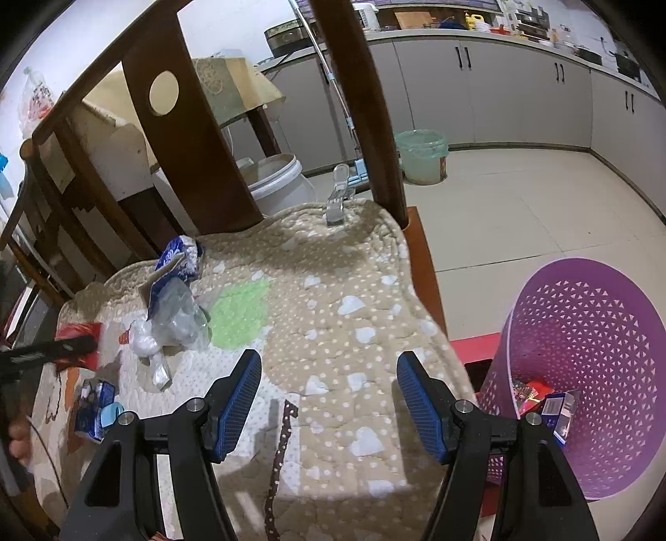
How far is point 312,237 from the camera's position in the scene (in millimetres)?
261

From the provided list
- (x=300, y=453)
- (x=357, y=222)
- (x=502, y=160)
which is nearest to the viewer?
(x=300, y=453)

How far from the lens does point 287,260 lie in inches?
9.95

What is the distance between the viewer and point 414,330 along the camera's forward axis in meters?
0.147

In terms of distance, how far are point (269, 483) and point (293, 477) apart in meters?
0.016

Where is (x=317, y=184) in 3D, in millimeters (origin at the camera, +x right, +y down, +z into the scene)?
(-60, -576, 1352)

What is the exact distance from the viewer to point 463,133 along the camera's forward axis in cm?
113.7

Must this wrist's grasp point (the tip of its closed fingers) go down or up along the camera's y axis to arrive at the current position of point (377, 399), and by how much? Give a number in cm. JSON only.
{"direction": "down", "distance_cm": 2.6}

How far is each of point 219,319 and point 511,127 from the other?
5.816 feet

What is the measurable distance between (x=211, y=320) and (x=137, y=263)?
0.705 ft

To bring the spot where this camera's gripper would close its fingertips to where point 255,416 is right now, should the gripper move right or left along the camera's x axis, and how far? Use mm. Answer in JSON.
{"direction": "left", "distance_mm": 49}

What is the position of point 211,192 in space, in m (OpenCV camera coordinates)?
(-0.127, -0.102, 0.244)

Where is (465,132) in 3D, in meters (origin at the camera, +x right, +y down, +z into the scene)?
(0.799, -0.901, 1.128)

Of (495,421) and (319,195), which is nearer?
(495,421)

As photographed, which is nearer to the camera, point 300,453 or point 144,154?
point 300,453

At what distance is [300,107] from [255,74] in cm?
46.2

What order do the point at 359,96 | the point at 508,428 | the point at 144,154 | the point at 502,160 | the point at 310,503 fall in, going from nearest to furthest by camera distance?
the point at 508,428, the point at 310,503, the point at 359,96, the point at 144,154, the point at 502,160

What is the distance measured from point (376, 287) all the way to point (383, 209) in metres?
0.079

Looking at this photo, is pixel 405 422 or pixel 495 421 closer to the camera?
pixel 495 421

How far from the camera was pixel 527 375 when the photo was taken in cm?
26.9

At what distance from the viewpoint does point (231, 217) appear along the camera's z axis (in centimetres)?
26.6

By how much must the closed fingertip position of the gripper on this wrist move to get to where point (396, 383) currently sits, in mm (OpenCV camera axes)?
(37, 17, 3)

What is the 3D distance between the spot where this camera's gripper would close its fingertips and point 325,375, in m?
0.031

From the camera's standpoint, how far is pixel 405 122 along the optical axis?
3.750ft

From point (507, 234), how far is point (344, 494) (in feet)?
3.058

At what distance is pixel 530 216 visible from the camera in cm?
74.7

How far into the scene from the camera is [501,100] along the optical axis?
914 millimetres
